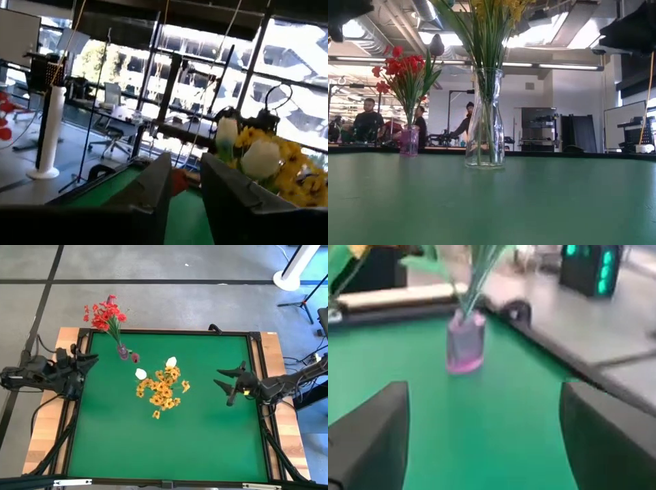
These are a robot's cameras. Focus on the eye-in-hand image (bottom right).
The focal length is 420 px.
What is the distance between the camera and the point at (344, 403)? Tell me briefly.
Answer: It's roughly 52.1 cm from the lens.
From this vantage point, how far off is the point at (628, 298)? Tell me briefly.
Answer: Close to 366.3 cm.
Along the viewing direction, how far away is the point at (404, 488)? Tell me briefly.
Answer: Roughly 40.2 cm from the viewpoint.
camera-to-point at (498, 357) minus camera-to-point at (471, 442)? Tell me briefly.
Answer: Approximately 19.5 cm.
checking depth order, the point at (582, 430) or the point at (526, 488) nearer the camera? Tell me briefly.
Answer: Closer: the point at (582, 430)
